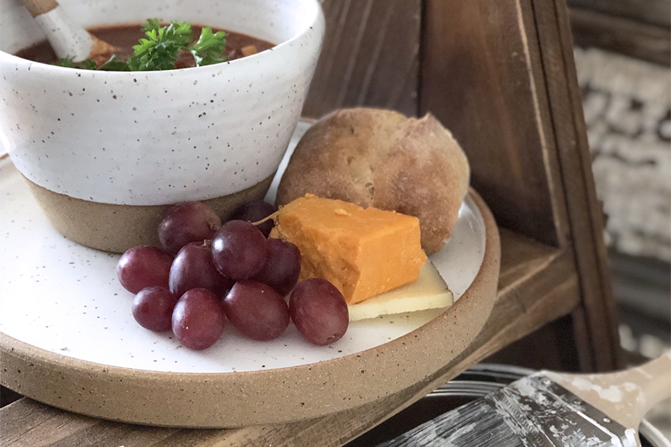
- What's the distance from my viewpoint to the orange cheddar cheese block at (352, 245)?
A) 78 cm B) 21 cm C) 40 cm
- C)
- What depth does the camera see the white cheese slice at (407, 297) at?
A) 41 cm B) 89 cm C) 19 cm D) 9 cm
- A)
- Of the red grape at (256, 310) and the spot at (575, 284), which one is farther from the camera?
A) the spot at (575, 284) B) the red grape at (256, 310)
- A)
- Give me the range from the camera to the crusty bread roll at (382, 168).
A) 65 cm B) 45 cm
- B)
